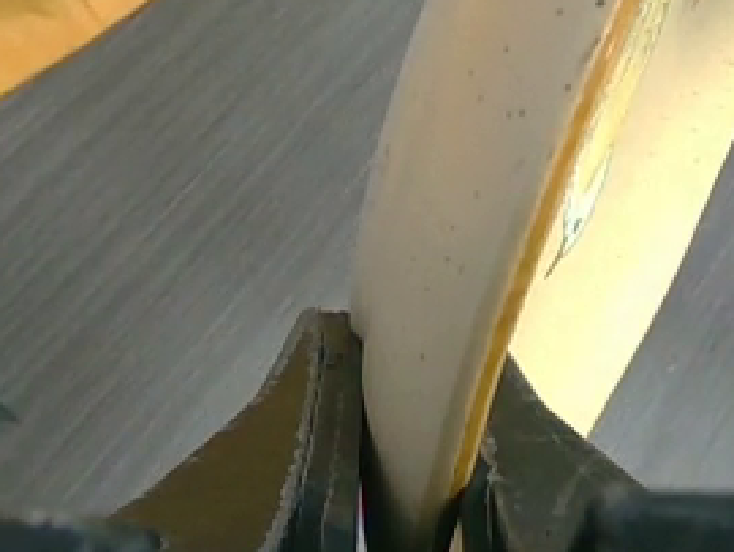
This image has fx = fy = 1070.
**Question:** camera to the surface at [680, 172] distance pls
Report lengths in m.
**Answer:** about 0.22 m

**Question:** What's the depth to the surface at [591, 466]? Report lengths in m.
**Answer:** about 0.09 m

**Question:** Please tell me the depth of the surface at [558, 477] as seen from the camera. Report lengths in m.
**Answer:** about 0.09 m

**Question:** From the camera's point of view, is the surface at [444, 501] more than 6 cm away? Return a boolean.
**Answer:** true

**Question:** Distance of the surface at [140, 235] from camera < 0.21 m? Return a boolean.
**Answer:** false

